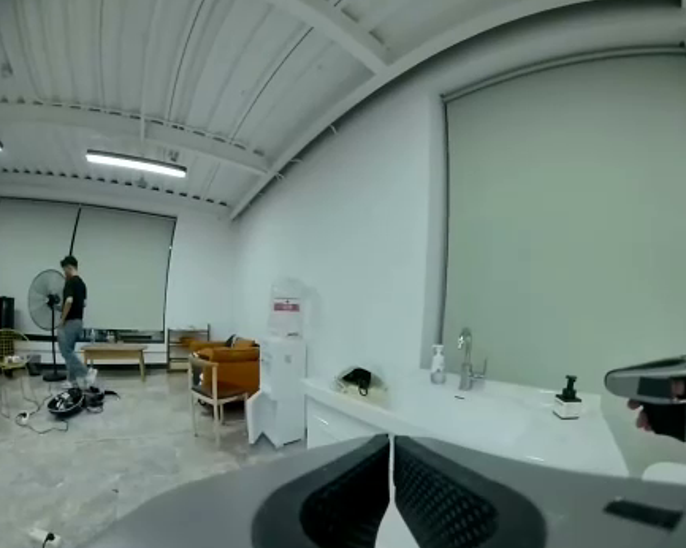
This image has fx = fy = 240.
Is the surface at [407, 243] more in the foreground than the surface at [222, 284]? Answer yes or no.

Yes

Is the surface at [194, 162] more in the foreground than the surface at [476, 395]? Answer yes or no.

No

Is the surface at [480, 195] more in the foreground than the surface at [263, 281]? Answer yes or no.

Yes

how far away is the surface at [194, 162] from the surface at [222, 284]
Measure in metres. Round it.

2.2

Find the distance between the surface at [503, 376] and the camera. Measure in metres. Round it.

0.9

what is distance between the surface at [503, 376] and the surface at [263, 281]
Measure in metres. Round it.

2.7

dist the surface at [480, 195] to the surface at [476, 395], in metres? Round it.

1.0

